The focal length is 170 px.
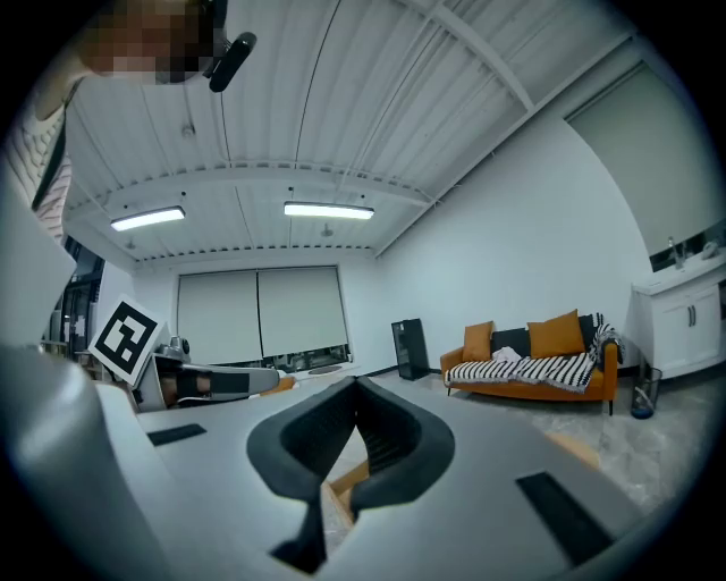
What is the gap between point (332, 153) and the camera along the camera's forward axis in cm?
156.8

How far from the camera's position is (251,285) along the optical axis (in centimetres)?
316.9

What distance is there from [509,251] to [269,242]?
3.788 m

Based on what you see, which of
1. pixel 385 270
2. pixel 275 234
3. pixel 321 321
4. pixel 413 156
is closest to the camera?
pixel 413 156

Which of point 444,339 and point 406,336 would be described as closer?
point 444,339

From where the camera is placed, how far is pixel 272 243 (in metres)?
3.093

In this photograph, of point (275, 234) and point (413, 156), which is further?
point (275, 234)

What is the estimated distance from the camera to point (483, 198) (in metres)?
1.727

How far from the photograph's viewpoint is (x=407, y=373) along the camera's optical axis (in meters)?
2.796

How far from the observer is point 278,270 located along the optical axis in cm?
344.8

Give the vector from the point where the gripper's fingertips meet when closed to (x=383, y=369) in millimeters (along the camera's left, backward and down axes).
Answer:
(-573, -3427, 1578)

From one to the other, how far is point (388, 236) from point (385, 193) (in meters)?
1.470

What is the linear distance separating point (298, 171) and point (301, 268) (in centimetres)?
222.5

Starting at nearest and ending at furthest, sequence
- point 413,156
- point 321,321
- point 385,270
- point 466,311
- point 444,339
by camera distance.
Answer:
point 413,156 < point 466,311 < point 444,339 < point 321,321 < point 385,270

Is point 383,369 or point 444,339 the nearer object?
point 444,339

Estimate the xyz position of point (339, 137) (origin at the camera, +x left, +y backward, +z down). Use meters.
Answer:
(0.186, -1.388, -1.601)

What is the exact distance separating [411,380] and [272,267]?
11.408 ft

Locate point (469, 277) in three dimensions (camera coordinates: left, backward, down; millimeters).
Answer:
(-1522, -2104, -233)

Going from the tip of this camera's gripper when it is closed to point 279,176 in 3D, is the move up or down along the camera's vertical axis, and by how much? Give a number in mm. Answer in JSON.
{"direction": "up", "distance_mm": 1345}

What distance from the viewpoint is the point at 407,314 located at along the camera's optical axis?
3.363 metres

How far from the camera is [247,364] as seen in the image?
2.792 metres

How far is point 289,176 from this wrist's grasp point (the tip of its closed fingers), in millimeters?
2161

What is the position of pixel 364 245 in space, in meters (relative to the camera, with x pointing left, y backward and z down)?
(-0.158, -3.944, -1.150)

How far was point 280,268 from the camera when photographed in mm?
3479

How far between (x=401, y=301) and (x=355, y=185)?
7.841 ft

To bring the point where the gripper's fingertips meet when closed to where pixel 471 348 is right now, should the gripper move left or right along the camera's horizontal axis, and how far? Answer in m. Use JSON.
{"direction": "right", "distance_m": 1.375}

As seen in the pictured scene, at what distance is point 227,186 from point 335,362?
3.504 metres
